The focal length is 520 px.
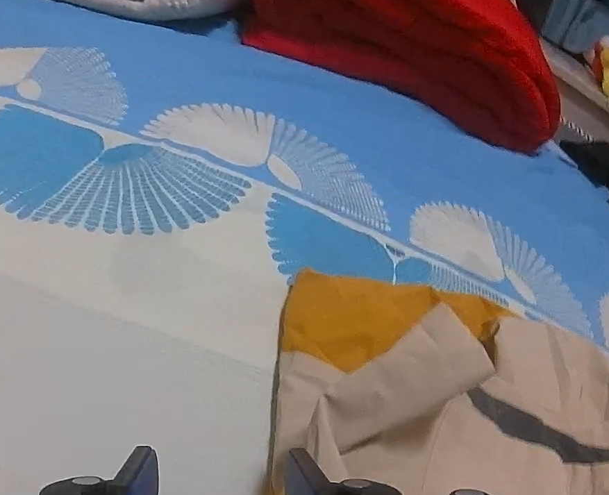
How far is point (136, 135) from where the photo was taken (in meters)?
0.51

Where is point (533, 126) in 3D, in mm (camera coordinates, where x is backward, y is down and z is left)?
(-841, -226, -411)

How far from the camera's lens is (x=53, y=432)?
0.26 meters

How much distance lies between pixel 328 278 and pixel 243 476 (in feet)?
0.56

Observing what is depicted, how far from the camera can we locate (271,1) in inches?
29.91

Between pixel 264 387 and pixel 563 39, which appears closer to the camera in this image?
pixel 264 387

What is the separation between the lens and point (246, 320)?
0.38 meters

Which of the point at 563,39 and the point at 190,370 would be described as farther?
the point at 563,39

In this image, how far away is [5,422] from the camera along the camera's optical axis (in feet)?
0.81

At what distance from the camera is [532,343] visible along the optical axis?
402 mm

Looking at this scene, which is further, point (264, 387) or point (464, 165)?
point (464, 165)

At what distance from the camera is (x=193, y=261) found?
402 millimetres

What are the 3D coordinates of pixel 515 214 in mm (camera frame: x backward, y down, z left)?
(-713, -57, -311)

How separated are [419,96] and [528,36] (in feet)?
0.79

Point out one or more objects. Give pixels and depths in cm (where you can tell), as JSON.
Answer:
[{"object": "red blanket", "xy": [405, 44], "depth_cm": 78.3}, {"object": "beige garment", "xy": [551, 426]}, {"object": "mustard-yellow cloth", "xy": [350, 315], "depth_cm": 37.5}]

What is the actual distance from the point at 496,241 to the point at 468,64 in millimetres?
331

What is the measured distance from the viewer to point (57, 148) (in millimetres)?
448

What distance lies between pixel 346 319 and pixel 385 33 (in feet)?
1.89
